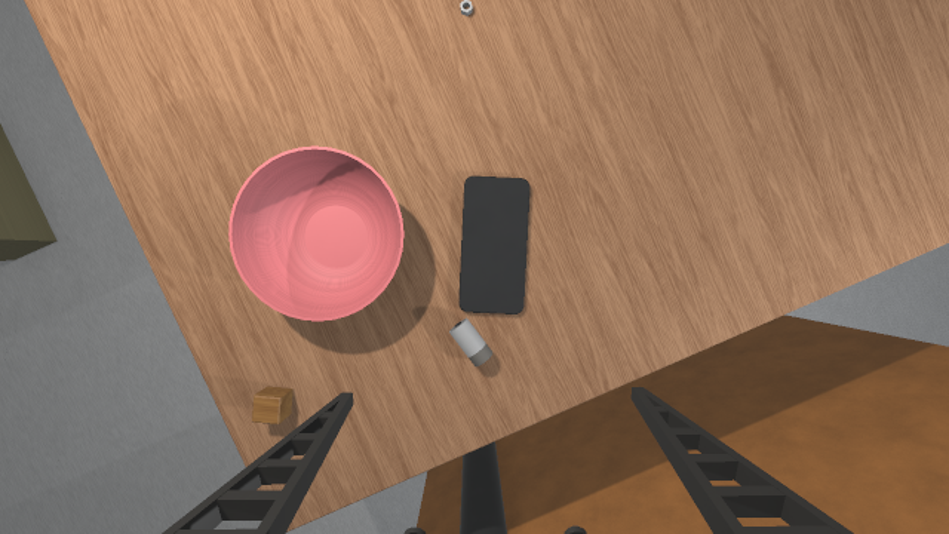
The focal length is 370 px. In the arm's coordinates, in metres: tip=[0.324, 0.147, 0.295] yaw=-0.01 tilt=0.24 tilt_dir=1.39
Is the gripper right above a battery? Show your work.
Battery: pixel (470, 343)
Where the gripper would land: (477, 302)
Gap right in the image ≈ -0.009 m
Gap up in the image ≈ -0.043 m
Image right, in the arm's axes = (cos(yaw), sin(yaw)) = (cos(-0.01), sin(-0.01)) = (1.000, -0.010)
Image up, in the arm's axes = (-sin(yaw), cos(yaw)) = (0.010, 1.000)
Move = gap right × image right + gap up × image up = -0.009 × (1.000, -0.010) + (-0.043) × (0.010, 1.000) = (-0.009, -0.043) m
Target = tip + move = (0.324, 0.147) + (-0.009, -0.043) = (0.315, 0.104) m
Length of the move = √((-0.009)² + (-0.043)²) = 0.044 m
Lined up (within 0.02 m)? 0.044 ≥ 0.02, so no
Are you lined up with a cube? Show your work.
Cube: pixel (272, 405)
Where the gripper would land: (477, 302)
Gap right in the image ≈ -0.230 m
Gap up in the image ≈ -0.105 m
Image right, in the arm's axes = (cos(yaw), sin(yaw)) = (cos(-0.01), sin(-0.01)) = (1.000, -0.010)
Image up, in the arm's axes = (-sin(yaw), cos(yaw)) = (0.010, 1.000)
Move = gap right × image right + gap up × image up = -0.230 × (1.000, -0.010) + (-0.105) × (0.010, 1.000) = (-0.231, -0.103) m
Target = tip + move = (0.324, 0.147) + (-0.231, -0.103) = (0.093, 0.044) m
Length of the move = √((-0.231)² + (-0.103)²) = 0.253 m
Lined up (within 0.02 m)? 0.253 ≥ 0.02, so no
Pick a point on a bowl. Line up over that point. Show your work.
Bowl: pixel (316, 233)
Where the gripper would land: (477, 302)
Gap right in the image ≈ -0.184 m
Gap up in the image ≈ 0.084 m
Image right, in the arm's axes = (cos(yaw), sin(yaw)) = (cos(-0.01), sin(-0.01)) = (1.000, -0.010)
Image up, in the arm's axes = (-sin(yaw), cos(yaw)) = (0.010, 1.000)
Move = gap right × image right + gap up × image up = -0.184 × (1.000, -0.010) + 0.084 × (0.010, 1.000) = (-0.183, 0.086) m
Target = tip + move = (0.324, 0.147) + (-0.183, 0.086) = (0.141, 0.233) m
Length of the move = √((-0.183)² + 0.086²) = 0.202 m
Lined up before the move (within 0.02 m)? 0.202 ≥ 0.02, so no
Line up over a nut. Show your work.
Nut: pixel (466, 3)
Where the gripper would land: (477, 302)
Gap right in the image ≈ -0.003 m
Gap up in the image ≈ 0.340 m
Image right, in the arm's axes = (cos(yaw), sin(yaw)) = (cos(-0.01), sin(-0.01)) = (1.000, -0.010)
Image up, in the arm's axes = (-sin(yaw), cos(yaw)) = (0.010, 1.000)
Move = gap right × image right + gap up × image up = -0.003 × (1.000, -0.010) + 0.340 × (0.010, 1.000) = (0.000, 0.340) m
Target = tip + move = (0.324, 0.147) + (0.000, 0.340) = (0.324, 0.487) m
Length of the move = √(0.000² + 0.340²) = 0.340 m
Lined up before the move (within 0.02 m)? 0.340 ≥ 0.02, so no
